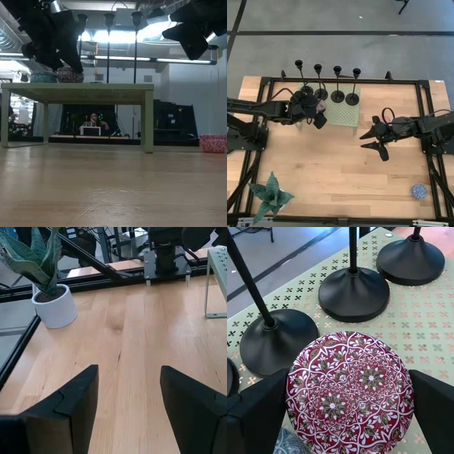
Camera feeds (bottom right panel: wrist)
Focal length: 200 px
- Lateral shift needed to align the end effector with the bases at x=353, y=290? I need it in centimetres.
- 1.2 centimetres to the right
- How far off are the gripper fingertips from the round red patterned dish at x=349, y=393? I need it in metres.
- approximately 0.019 metres
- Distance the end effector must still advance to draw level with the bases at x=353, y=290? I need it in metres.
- approximately 0.089 metres
